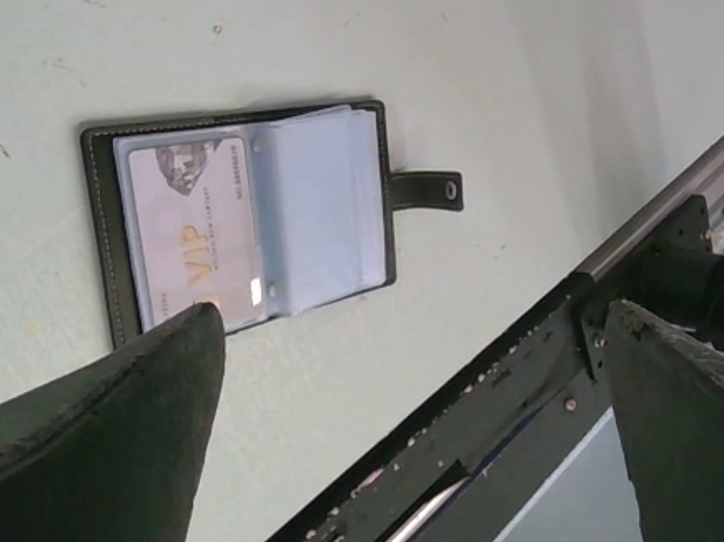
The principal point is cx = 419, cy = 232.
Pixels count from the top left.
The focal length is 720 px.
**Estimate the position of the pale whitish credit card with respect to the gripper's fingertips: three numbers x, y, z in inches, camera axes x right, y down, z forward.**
(-3.9, -1.3, 6.7)

